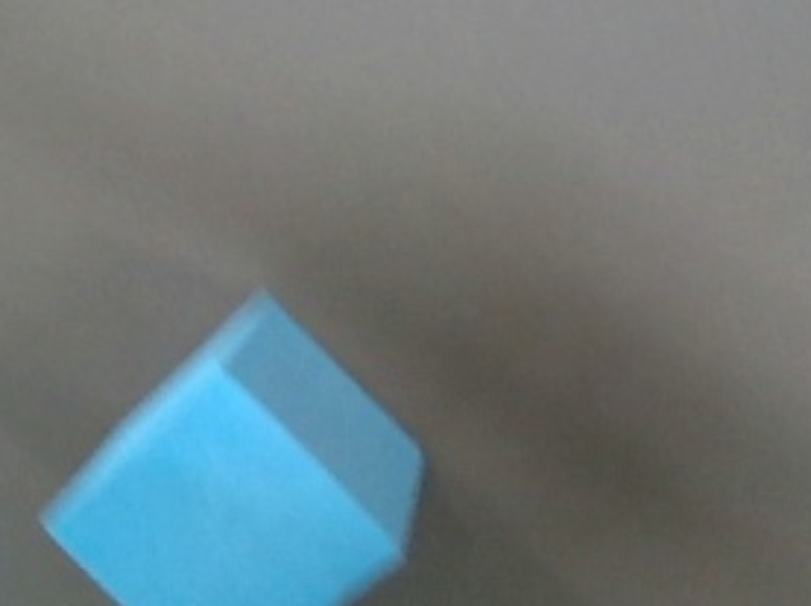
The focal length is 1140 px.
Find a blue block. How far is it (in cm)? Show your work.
Position in the image: (238, 528)
Edges: (146, 402), (349, 605)
Apparent size = √((349 - 146)² + (605 - 402)²) = 287 px
Actual size ≈ 5.7 cm
Depth = focal length × actual size / apparent size = 1140 × 5.7 / 287 = 22.6 cm
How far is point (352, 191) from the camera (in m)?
0.30
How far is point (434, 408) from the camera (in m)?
0.31
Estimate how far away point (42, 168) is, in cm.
31.1
